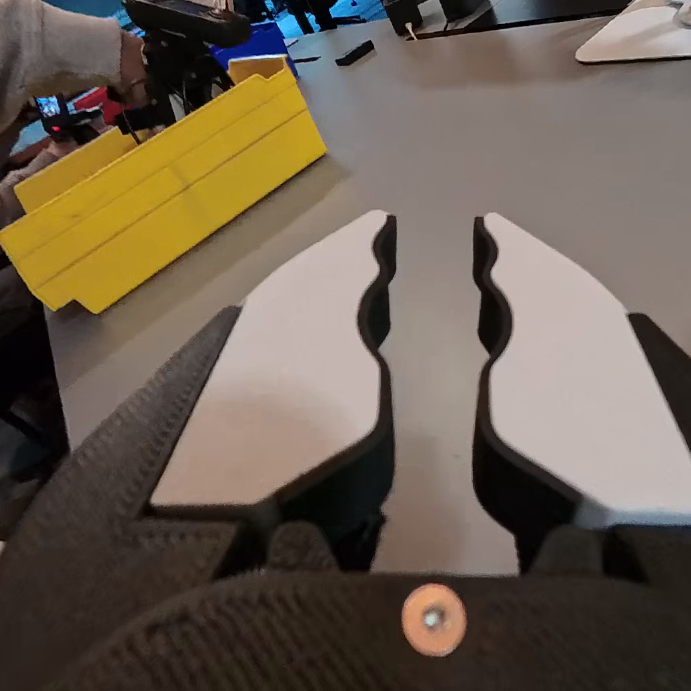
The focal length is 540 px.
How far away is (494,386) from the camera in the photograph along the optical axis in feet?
0.263

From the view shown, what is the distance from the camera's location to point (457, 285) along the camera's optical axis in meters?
0.298

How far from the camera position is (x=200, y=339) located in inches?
3.74

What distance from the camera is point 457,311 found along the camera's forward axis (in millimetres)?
282

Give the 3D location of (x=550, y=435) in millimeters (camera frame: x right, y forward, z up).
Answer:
(29, 73, -12)

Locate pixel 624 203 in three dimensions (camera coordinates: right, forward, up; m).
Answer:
(0.155, 0.267, 0.078)

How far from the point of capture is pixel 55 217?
46.4 centimetres

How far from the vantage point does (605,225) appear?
26.4cm

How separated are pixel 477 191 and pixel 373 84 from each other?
384 millimetres

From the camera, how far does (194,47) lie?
21.87 inches

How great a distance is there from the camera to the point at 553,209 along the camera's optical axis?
297mm

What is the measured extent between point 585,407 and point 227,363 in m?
0.054

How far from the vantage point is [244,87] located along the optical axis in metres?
0.482

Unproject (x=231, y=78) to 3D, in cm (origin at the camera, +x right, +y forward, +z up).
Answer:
(-12.9, 61.0, 31.5)
